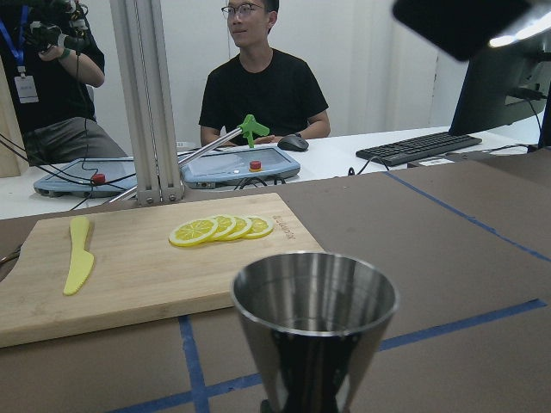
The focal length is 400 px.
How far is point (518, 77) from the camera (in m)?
0.915
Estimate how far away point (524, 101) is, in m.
0.980
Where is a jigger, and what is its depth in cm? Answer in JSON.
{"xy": [316, 310], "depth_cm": 14.1}
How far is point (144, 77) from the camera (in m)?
0.536
